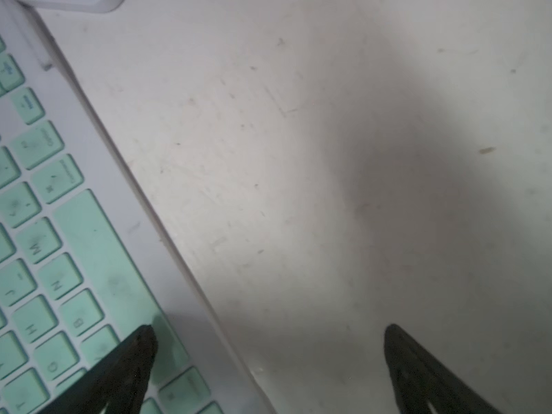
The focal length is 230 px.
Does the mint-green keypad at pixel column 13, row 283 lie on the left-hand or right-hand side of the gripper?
Left
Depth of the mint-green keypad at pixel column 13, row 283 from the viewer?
Approximately 3.9 inches
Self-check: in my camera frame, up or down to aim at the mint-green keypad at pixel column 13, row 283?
Up
